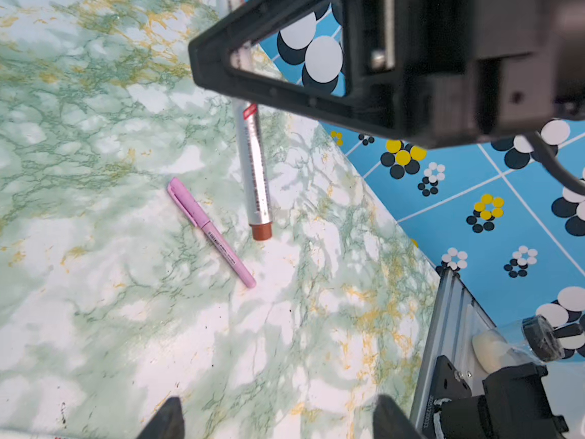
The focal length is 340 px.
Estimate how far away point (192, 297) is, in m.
0.319
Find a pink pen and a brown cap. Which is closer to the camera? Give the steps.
Pink pen: at (186, 203), depth ~ 35.4 cm
Brown cap: at (261, 230), depth ~ 14.5 cm
Comparison: 14.5 < 35.4
Answer: brown cap
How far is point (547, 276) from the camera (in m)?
0.604
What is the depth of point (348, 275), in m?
0.476
